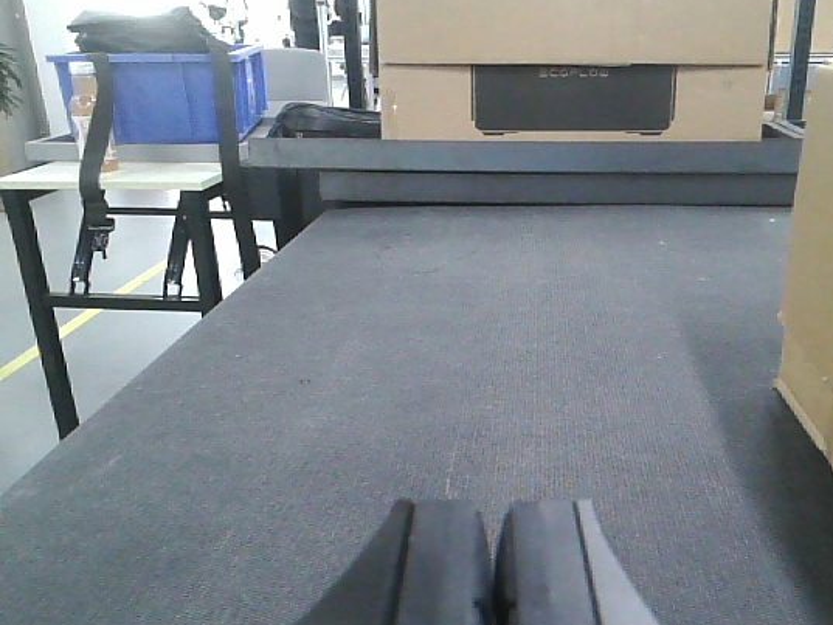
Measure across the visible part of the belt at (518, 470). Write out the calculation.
True span ≈ 44.0 cm
Edge pixels: (31, 470), (829, 470)
Span in the image = 829 − 31 = 798 px
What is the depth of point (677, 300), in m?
0.68
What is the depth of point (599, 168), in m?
1.02
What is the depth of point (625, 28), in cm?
98.7
